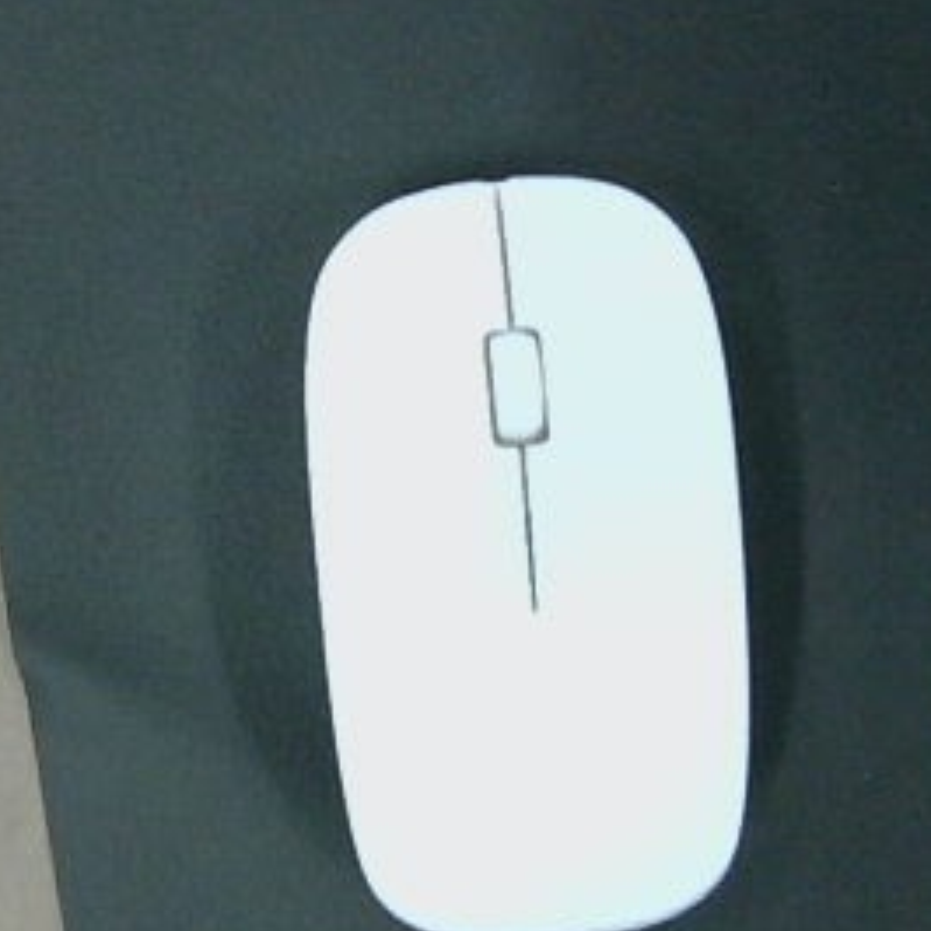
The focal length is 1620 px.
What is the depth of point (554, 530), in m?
0.220
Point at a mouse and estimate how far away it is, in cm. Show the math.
Position in the image: (519, 393)
Opposite edges: (318, 575), (743, 545)
Size in the image = √((743 − 318)² + (575 − 545)²) = 426 px
True size ≈ 5.8 cm
Distance = focal length × true size ÷ size in the image = 1620 × 5.8 ÷ 426 = 22.1 cm
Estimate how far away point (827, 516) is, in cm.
24.1
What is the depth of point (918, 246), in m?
0.231
